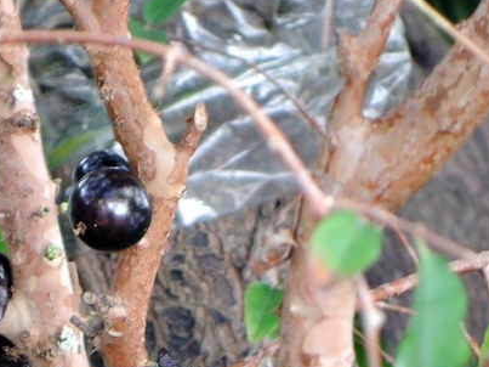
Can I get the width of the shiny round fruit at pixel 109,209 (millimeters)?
24 mm
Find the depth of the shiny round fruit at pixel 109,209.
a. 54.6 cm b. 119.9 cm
a
